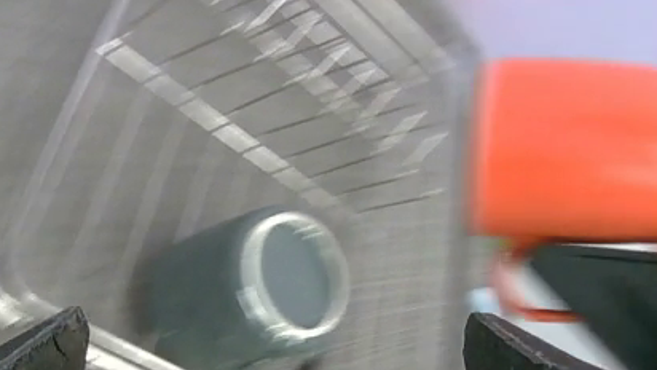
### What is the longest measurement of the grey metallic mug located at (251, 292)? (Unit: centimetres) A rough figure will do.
Judging from the image, the grey metallic mug located at (251, 292) is about 12 cm long.

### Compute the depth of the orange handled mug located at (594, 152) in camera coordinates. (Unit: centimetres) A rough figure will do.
The orange handled mug located at (594, 152) sits 25 cm from the camera.

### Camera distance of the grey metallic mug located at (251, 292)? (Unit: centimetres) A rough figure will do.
The grey metallic mug located at (251, 292) appears at a camera distance of 32 cm.

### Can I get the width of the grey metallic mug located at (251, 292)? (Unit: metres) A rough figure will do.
The breadth of the grey metallic mug located at (251, 292) is about 0.08 m.

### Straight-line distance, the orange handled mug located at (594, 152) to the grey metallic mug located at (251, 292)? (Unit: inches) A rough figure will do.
The straight-line distance between the orange handled mug located at (594, 152) and the grey metallic mug located at (251, 292) is 7 in.

